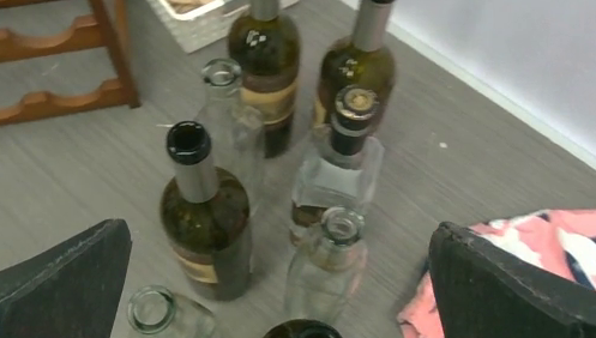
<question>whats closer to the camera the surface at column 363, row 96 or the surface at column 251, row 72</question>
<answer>The surface at column 363, row 96</answer>
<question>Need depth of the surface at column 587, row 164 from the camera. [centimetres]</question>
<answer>~67.9 cm</answer>
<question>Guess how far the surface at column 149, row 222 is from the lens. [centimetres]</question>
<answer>~60.3 cm</answer>
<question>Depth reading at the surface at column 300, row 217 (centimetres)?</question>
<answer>~48.2 cm</answer>
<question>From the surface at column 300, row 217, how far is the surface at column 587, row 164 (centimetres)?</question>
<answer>~42.5 cm</answer>
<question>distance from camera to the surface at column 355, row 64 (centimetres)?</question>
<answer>~46.9 cm</answer>
